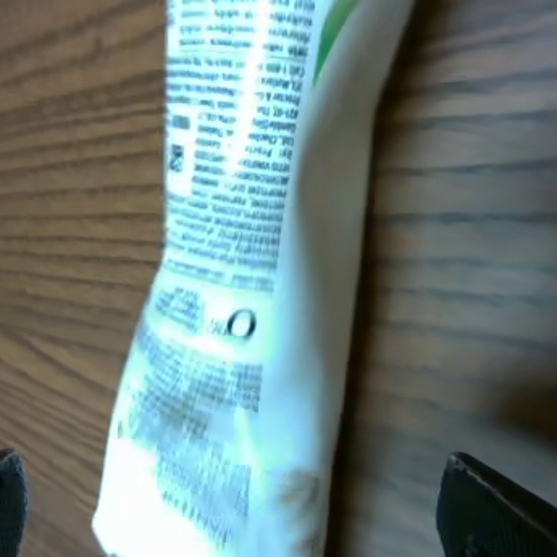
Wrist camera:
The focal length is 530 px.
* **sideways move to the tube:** 4mm to the right
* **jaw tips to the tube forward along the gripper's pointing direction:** 19mm
